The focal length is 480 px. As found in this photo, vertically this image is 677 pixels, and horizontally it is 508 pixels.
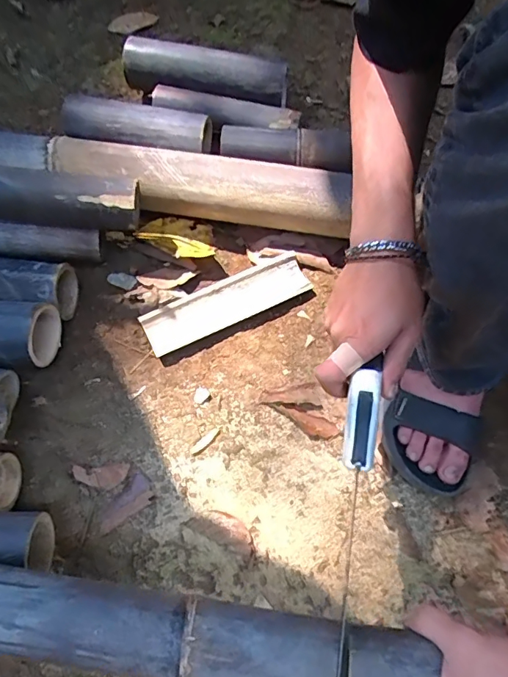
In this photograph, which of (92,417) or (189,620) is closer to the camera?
(189,620)

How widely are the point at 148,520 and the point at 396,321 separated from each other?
344mm

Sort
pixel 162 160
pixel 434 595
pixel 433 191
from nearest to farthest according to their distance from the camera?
pixel 433 191 < pixel 434 595 < pixel 162 160

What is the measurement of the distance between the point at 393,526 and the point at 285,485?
0.124 meters

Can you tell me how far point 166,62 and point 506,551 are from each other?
792mm

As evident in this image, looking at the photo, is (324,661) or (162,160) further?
(162,160)

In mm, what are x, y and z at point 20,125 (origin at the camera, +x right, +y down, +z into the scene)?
(-399, -364, 817)

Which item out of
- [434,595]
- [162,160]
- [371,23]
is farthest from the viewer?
[162,160]

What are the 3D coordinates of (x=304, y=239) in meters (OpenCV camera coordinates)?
(0.071, -0.141, 0.678)

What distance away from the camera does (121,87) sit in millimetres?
811

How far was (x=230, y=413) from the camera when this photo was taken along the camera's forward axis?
591mm

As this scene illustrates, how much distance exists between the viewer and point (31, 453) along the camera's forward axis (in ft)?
1.827

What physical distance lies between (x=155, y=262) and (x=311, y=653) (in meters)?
0.521

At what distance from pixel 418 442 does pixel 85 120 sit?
63.1 cm

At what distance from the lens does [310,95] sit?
0.796 m

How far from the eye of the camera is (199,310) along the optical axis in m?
0.636

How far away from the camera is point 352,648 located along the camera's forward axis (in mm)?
323

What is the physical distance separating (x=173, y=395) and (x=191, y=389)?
0.95 inches

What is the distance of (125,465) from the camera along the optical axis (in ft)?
1.779

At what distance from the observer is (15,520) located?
44.2cm

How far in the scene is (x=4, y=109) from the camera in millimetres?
832

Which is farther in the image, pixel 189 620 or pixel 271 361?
pixel 271 361

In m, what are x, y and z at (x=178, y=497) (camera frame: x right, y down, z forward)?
(-0.086, 0.180, 0.541)
